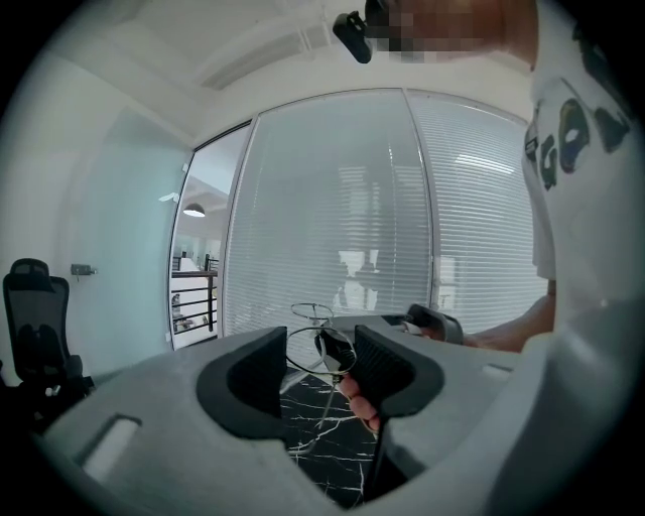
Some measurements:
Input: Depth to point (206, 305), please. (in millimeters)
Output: Somewhere near 1948 millimeters.
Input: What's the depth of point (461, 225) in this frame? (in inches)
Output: That's 20.5 inches.
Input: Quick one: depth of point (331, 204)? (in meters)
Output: Around 0.696 meters.
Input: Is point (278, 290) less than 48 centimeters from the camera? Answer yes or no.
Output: No
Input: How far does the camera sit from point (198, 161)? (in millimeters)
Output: Roughly 1268 millimeters.
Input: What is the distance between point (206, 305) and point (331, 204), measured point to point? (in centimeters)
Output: Around 243.3 centimeters.
